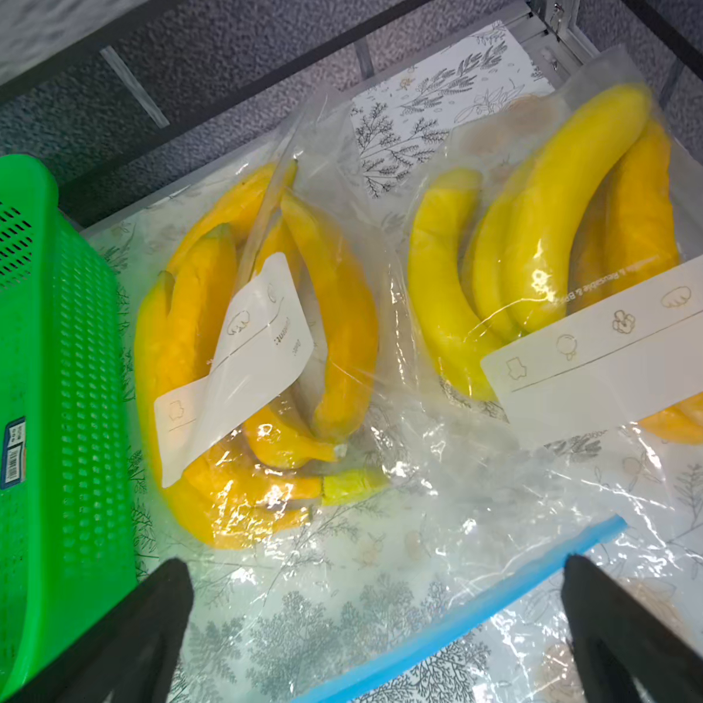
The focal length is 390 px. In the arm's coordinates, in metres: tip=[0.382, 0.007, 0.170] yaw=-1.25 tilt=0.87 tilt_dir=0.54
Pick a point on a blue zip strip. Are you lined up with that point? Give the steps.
Blue zip strip: at (472, 613)
Spot straight below the gripper: (435, 547)
Offset right in the picture ≈ 0.019 m
Offset up in the picture ≈ -0.031 m
Picture right, in the arm's axes = (cos(yaw), sin(yaw)) = (cos(-1.25), sin(-1.25)) = (0.315, -0.949)
Picture up, in the arm's axes = (-sin(yaw), cos(yaw)) = (0.949, 0.315)
Move = offset right × picture right + offset up × picture up = 0.019 × (0.315, -0.949) + (-0.031) × (0.949, 0.315) = (-0.023, -0.028) m
New position = tip + move = (0.382, 0.007) + (-0.023, -0.028) = (0.359, -0.021) m
Distance to move = √((-0.023)² + (-0.028)²) = 0.036 m
Lined up (within 0.02 m)? 0.036 ≥ 0.02, so no
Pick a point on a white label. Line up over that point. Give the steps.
White label: at (679, 333)
Spot straight below the gripper: (435, 547)
Offset right in the picture ≈ 0.124 m
Offset up in the picture ≈ 0.092 m
Picture right, in the arm's axes = (cos(yaw), sin(yaw)) = (cos(-1.25), sin(-1.25)) = (0.315, -0.949)
Picture up, in the arm's axes = (-sin(yaw), cos(yaw)) = (0.949, 0.315)
Move = offset right × picture right + offset up × picture up = 0.124 × (0.315, -0.949) + 0.092 × (0.949, 0.315) = (0.126, -0.089) m
New position = tip + move = (0.382, 0.007) + (0.126, -0.089) = (0.508, -0.082) m
Distance to move = √(0.126² + (-0.089)²) = 0.154 m
Lined up before moving (within 0.02 m)? 0.154 ≥ 0.02, so no
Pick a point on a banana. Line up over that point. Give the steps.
Banana: at (601, 130)
Spot straight below the gripper: (435, 547)
Offset right in the picture ≈ 0.104 m
Offset up in the picture ≈ 0.194 m
Picture right, in the arm's axes = (cos(yaw), sin(yaw)) = (cos(-1.25), sin(-1.25)) = (0.315, -0.949)
Picture up, in the arm's axes = (-sin(yaw), cos(yaw)) = (0.949, 0.315)
Move = offset right × picture right + offset up × picture up = 0.104 × (0.315, -0.949) + 0.194 × (0.949, 0.315) = (0.217, -0.038) m
New position = tip + move = (0.382, 0.007) + (0.217, -0.038) = (0.599, -0.031) m
Distance to move = √(0.217² + (-0.038)²) = 0.220 m
Lined up before moving (within 0.02 m)? 0.220 ≥ 0.02, so no
